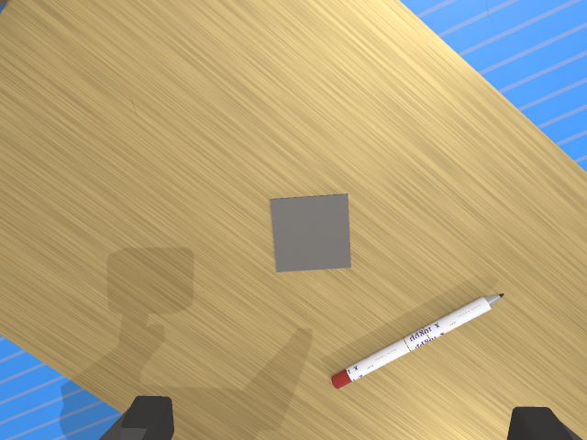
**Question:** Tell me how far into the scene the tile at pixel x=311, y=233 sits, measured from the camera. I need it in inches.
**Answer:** 10 inches.

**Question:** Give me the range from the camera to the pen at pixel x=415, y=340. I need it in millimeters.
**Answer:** 268 millimeters.

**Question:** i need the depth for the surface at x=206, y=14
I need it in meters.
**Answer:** 0.23 meters.

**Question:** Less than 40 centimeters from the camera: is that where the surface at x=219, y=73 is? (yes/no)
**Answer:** Yes.

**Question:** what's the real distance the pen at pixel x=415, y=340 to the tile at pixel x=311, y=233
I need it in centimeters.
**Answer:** 10 centimeters.

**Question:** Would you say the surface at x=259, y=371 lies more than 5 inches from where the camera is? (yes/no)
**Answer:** Yes.

